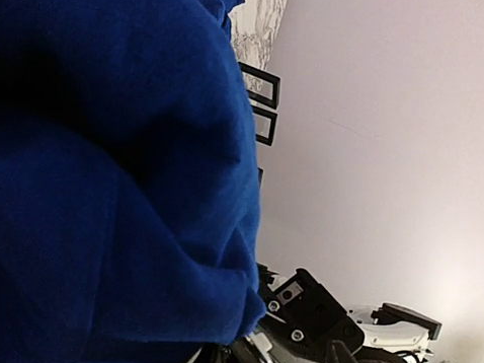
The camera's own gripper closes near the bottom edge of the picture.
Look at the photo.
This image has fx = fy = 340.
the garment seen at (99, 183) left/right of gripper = Left.
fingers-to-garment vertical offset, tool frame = Up 0.062 metres.
